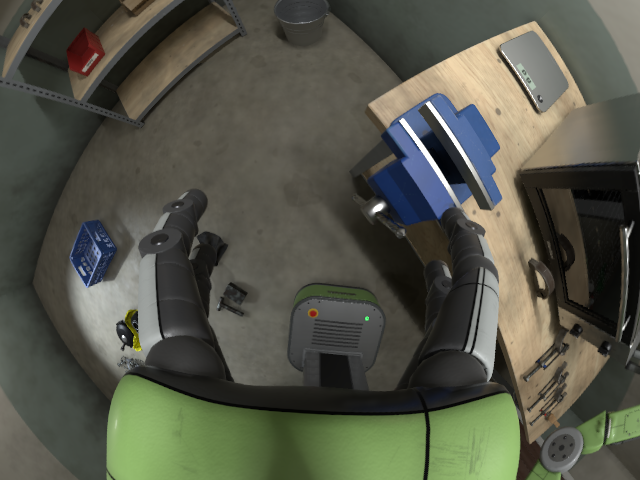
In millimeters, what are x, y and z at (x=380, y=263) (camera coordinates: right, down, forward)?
(332, 129, 1297)

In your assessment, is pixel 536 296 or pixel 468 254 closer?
pixel 468 254

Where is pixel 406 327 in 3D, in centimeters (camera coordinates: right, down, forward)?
(53.4, 54.0, 136.5)

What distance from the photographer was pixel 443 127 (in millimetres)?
216

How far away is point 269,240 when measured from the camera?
1.277 meters

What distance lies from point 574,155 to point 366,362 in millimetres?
1204

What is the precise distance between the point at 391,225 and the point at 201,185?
1.256 m

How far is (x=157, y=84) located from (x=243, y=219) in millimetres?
1035

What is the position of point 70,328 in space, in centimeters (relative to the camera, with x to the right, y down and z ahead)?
(-260.2, 92.3, 143.4)

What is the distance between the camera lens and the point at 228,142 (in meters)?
1.188

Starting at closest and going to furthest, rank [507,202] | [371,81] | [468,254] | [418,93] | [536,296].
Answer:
[468,254] < [418,93] < [507,202] < [536,296] < [371,81]

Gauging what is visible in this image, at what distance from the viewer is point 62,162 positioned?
1019 millimetres

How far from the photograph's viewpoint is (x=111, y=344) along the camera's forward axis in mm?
1432

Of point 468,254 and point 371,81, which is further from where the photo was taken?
point 371,81

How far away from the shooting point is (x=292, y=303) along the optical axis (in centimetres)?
133.6

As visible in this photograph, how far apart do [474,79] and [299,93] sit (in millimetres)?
1045

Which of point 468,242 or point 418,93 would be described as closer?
point 468,242

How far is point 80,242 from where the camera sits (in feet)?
3.840

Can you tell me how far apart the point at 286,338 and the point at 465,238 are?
1.440 m

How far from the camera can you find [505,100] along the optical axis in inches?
12.50

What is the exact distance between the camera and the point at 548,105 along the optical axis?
296mm

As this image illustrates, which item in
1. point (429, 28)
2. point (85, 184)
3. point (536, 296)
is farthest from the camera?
point (85, 184)

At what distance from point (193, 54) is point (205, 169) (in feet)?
2.425
